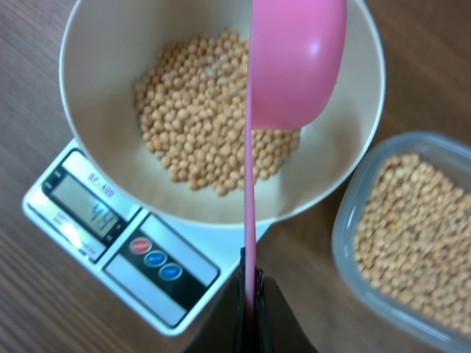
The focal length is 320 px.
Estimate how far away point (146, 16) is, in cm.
20.6
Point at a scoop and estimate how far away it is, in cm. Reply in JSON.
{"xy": [297, 25], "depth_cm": 10.6}
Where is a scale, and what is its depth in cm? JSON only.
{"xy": [164, 261], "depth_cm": 22.7}
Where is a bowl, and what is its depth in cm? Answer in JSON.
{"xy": [119, 30], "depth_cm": 19.5}
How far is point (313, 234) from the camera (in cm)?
25.8
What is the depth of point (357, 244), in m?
0.196
